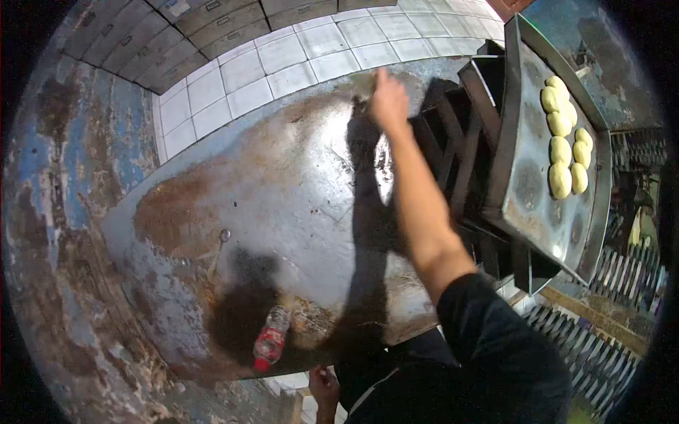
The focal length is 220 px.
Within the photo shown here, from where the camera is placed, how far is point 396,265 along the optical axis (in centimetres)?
56.9

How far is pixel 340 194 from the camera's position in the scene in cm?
53.9

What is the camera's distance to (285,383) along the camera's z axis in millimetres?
1377

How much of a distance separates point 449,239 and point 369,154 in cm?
32.5

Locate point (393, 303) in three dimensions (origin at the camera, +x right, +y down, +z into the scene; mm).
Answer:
(155, 252, 577)

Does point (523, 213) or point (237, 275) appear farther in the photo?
point (237, 275)

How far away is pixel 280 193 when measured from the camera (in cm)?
53.3

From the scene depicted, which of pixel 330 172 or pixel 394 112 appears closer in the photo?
pixel 394 112

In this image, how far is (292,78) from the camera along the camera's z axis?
3.852 feet

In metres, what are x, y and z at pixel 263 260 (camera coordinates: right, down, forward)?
(-0.198, 0.119, 0.547)

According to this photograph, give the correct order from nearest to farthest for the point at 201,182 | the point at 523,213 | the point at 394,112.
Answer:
1. the point at 523,213
2. the point at 394,112
3. the point at 201,182

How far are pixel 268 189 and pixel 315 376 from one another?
0.509 meters

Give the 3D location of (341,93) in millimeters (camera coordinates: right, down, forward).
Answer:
(7, -321, 520)

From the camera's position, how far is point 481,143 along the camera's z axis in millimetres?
303

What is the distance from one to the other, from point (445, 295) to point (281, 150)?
47.4 centimetres

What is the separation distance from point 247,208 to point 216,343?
49.3cm

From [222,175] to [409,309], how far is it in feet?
2.100

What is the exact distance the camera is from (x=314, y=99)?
1.707ft

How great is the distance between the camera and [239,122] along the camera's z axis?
1.661 ft

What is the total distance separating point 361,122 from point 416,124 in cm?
15.7

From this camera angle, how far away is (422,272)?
0.305 metres

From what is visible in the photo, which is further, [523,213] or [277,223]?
[277,223]

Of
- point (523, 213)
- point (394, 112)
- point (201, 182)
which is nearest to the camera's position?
point (523, 213)
